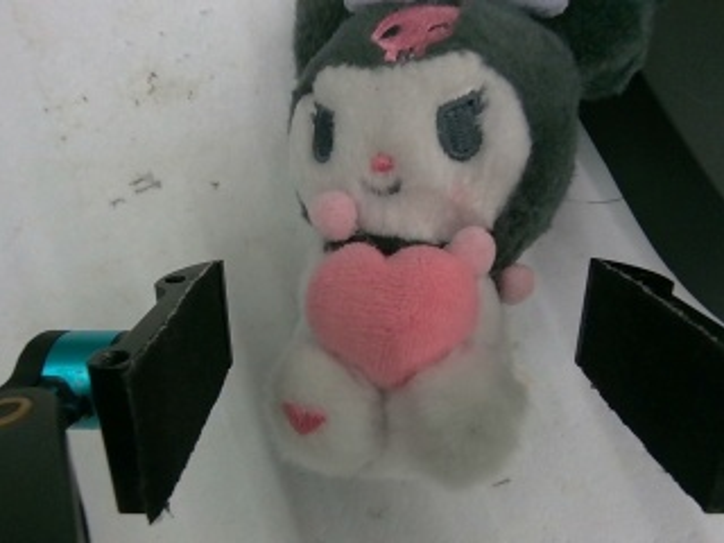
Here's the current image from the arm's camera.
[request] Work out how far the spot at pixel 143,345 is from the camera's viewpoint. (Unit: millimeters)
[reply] 66 millimeters.
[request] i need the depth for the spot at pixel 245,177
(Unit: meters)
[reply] 0.14 meters.
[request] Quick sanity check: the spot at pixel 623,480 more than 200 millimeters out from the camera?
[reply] No.
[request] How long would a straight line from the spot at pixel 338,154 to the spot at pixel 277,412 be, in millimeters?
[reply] 49 millimeters.
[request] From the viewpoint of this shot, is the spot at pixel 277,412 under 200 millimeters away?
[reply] Yes.
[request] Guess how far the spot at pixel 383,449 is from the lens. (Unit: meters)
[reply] 0.08 meters.
